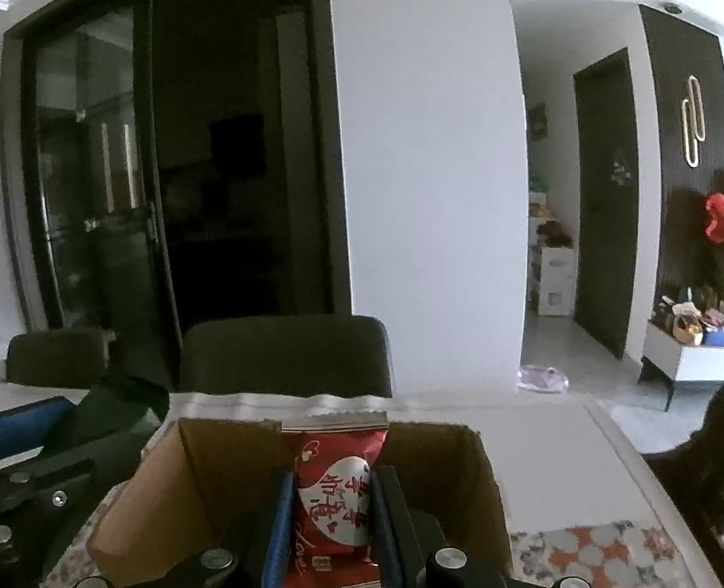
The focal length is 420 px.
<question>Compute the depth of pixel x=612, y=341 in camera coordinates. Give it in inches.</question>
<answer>103.2</answer>
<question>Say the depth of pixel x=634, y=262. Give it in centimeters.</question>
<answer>231.6</answer>
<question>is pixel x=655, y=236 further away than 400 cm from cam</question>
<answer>nope</answer>
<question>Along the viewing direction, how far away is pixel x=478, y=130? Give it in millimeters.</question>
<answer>1244</answer>
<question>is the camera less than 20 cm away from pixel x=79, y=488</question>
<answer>yep</answer>
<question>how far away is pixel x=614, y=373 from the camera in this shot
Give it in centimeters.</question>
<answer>228.0</answer>
